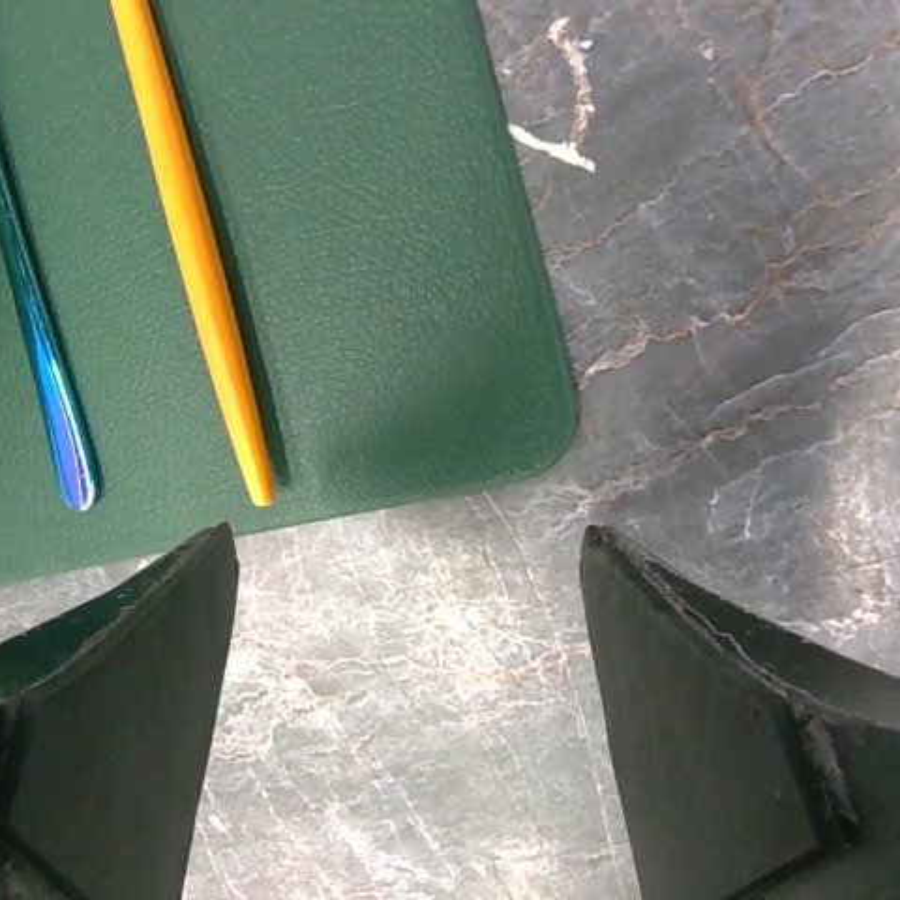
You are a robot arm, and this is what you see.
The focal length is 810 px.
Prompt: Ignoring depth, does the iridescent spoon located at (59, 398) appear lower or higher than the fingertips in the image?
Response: The iridescent spoon located at (59, 398) is higher in the image.

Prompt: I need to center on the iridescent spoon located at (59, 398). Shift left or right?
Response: Confirmed: left.

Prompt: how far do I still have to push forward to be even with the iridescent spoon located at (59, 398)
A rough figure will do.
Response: About 2 inches along the axis.

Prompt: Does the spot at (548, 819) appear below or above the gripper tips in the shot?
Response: The spot at (548, 819) appears below the gripper tips in the shot.

